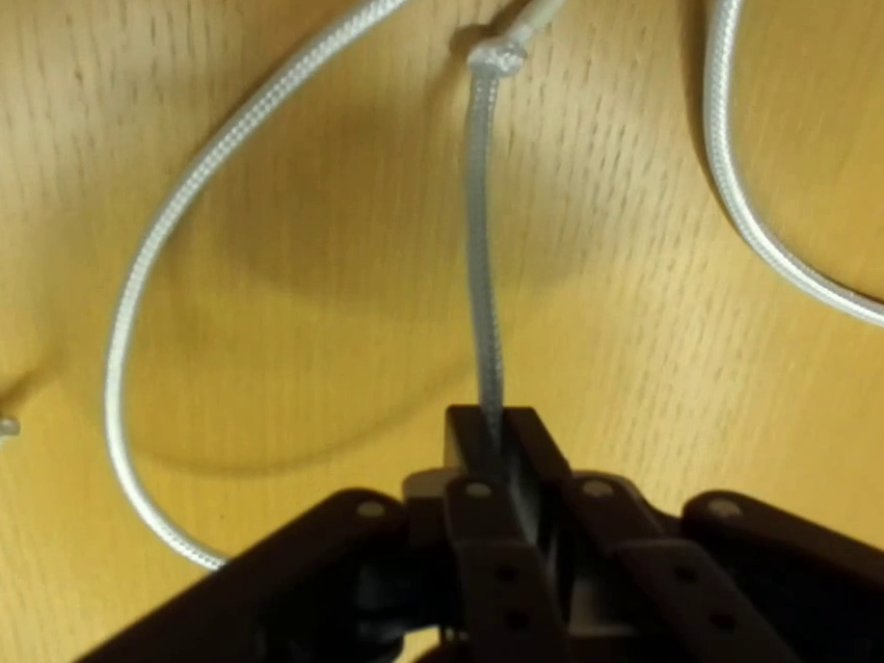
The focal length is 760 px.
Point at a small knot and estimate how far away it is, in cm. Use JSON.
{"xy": [499, 54], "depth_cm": 18.9}
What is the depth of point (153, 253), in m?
0.213
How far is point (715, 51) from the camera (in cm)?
19.5
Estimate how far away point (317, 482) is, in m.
0.263
